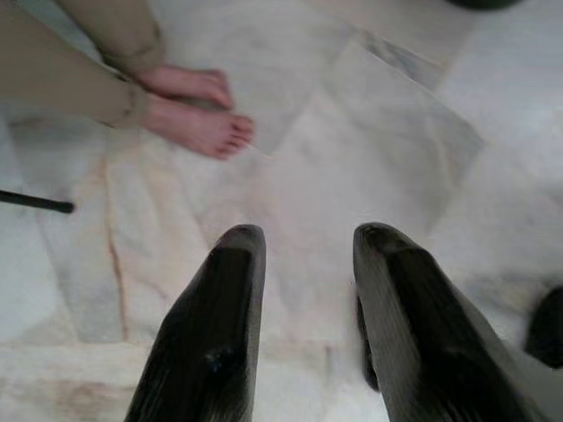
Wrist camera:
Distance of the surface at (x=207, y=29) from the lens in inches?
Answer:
31.5 inches
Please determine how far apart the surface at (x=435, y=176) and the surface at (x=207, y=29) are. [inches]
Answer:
22.8 inches
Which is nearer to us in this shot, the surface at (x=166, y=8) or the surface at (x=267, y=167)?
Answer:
The surface at (x=267, y=167)
